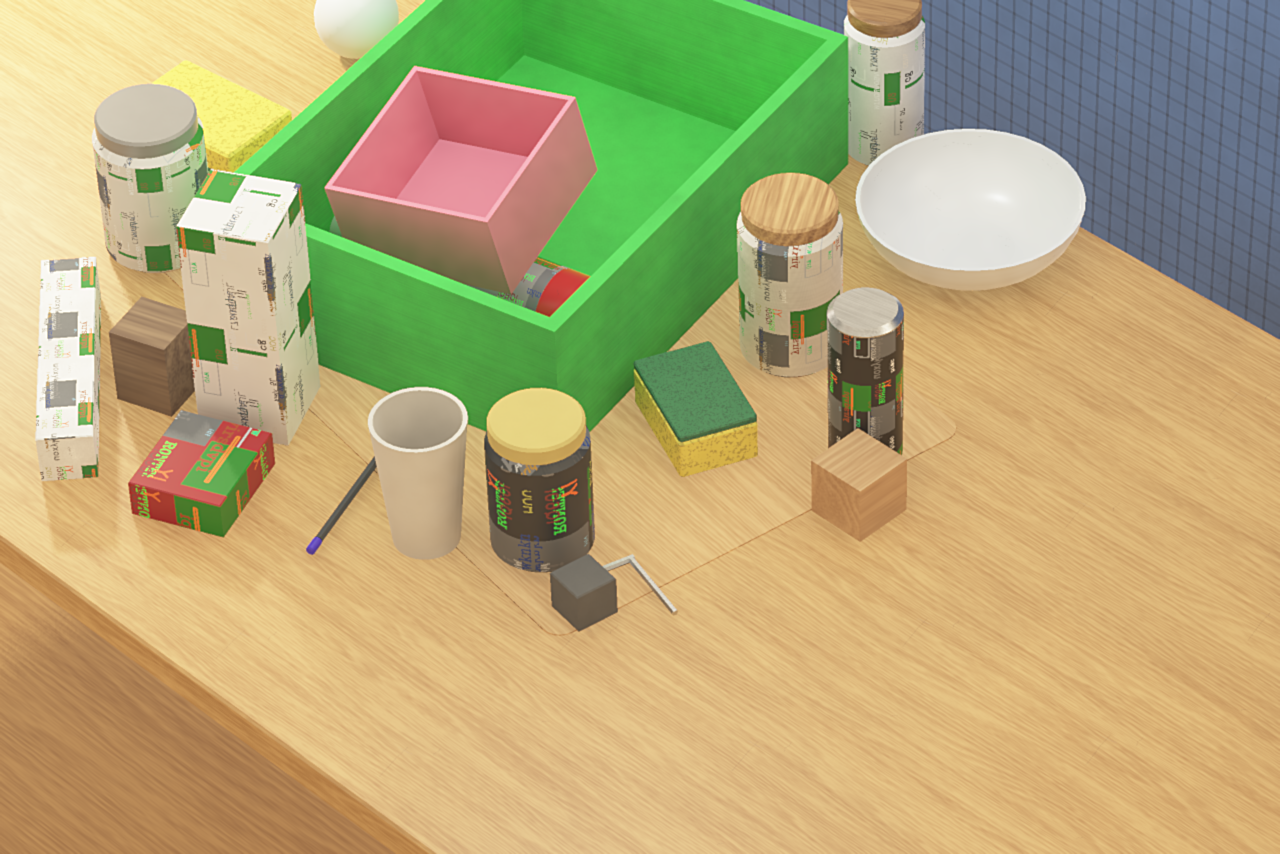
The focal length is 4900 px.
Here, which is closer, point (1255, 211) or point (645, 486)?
point (645, 486)

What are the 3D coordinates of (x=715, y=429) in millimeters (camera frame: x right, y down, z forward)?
(53, 2, 3443)

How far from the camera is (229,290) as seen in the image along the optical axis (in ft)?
11.22

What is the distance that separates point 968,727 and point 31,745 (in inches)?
46.36

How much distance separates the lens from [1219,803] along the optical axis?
3204 millimetres

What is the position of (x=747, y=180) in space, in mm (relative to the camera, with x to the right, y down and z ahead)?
(79, -180, 3587)

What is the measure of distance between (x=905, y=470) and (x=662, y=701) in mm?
255

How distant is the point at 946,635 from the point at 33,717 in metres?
1.14

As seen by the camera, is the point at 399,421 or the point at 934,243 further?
the point at 934,243

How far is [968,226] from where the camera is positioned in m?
3.66

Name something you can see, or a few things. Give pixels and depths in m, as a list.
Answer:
- bowl [970,208]: 3.679 m
- hex key [644,577]: 3.379 m

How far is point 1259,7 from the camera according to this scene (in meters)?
3.67

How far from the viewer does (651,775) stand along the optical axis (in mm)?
3240

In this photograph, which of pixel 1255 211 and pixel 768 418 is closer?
pixel 768 418

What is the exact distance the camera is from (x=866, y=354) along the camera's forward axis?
338.1cm

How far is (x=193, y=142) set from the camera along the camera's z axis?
11.814ft

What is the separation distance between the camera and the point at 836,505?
11.172 feet

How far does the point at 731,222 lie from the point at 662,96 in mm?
229
